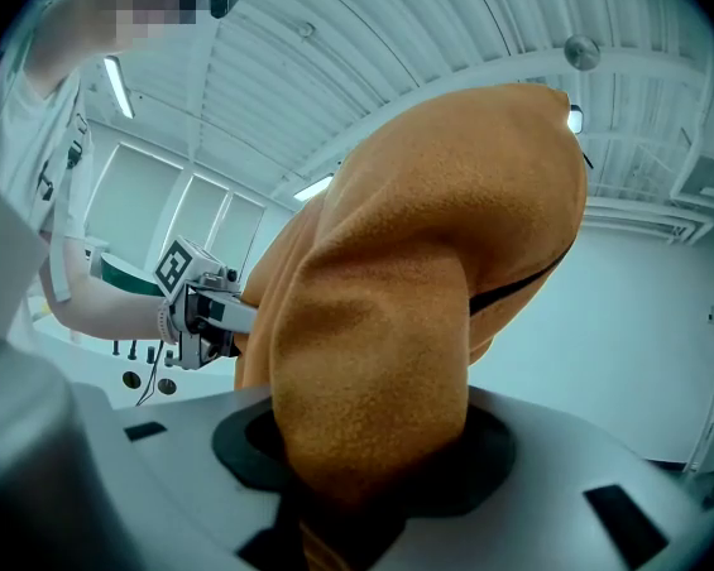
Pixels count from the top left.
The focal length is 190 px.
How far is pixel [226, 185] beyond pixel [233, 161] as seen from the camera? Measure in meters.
0.47 metres
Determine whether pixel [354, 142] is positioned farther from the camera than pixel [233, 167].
No
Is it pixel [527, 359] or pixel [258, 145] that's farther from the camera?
Pixel [258, 145]
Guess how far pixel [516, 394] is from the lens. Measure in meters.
1.40 metres
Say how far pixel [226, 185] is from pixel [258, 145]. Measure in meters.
1.54 metres
